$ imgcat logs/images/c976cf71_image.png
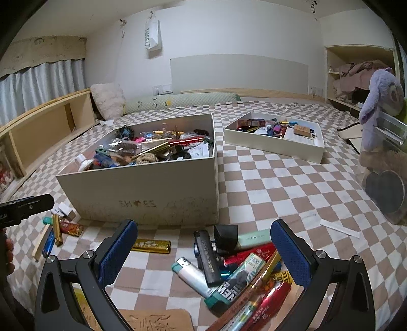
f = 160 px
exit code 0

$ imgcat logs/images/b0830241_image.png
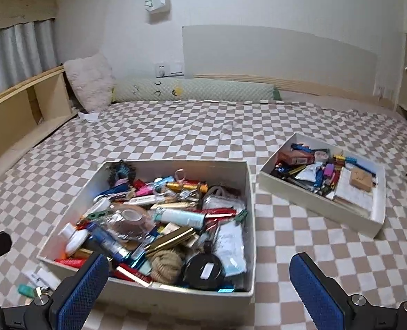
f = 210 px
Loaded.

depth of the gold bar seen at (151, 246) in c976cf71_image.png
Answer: The depth is 19.9 centimetres.
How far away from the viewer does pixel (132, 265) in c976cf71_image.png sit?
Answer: Close to 17.8 centimetres.
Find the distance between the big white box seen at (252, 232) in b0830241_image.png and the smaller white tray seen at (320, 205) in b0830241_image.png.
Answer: That's roughly 22.8 centimetres.
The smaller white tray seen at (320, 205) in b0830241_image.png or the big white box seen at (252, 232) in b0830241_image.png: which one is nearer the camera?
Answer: It looks like the big white box is nearer.
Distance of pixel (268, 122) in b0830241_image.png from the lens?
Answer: Estimated at 81.9 centimetres.
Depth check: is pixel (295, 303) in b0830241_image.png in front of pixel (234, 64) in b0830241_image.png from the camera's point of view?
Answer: Yes
